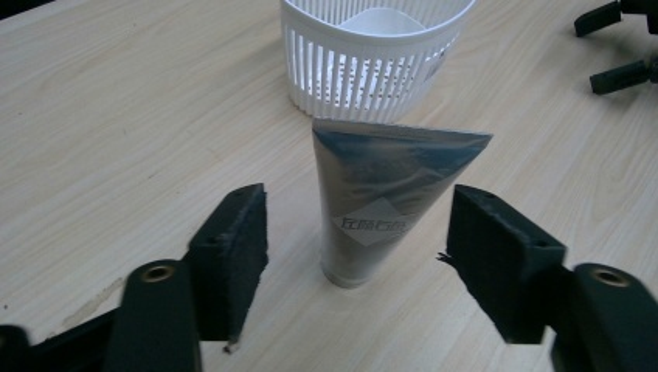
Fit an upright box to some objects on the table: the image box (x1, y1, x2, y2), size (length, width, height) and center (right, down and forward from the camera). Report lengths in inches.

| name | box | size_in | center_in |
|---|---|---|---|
| gray squeeze tube | [312, 119, 492, 288] | [2.3, 0.9, 5.6] | [0.7, 1.0, 6.7] |

